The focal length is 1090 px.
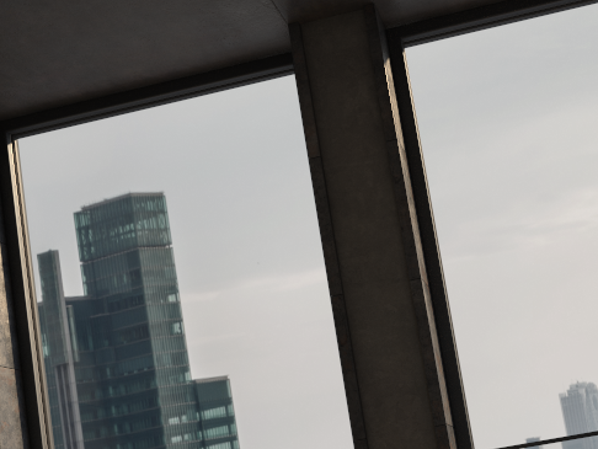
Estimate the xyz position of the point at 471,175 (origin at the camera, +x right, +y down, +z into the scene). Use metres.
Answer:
(0.75, -0.21, 4.74)

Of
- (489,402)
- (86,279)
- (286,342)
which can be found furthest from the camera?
(86,279)

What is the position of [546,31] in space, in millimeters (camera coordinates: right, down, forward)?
(1084, -839, 4800)

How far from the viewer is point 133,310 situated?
5.01 metres

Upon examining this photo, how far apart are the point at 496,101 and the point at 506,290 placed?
0.84 m

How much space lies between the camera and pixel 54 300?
5.12m

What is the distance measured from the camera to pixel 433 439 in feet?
13.9

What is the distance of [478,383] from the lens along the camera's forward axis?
14.8 ft

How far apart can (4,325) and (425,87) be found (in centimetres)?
216

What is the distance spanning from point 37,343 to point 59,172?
81 centimetres

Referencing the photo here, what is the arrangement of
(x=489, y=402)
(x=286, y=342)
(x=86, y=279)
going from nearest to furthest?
(x=489, y=402) → (x=286, y=342) → (x=86, y=279)

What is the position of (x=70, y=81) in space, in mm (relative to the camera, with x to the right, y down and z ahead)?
(-1009, -624, 5070)

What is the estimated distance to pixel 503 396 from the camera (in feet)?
14.7

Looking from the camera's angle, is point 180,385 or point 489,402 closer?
point 489,402

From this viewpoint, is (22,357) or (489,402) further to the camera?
(22,357)

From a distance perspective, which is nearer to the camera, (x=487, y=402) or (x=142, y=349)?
(x=487, y=402)

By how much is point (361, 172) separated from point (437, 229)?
43 cm

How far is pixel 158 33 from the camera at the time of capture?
4737mm

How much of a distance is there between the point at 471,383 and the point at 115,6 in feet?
6.85

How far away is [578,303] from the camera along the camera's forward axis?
449 cm

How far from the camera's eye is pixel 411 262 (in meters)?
4.41

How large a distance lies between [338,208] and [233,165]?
68 centimetres

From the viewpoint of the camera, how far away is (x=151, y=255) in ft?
16.6
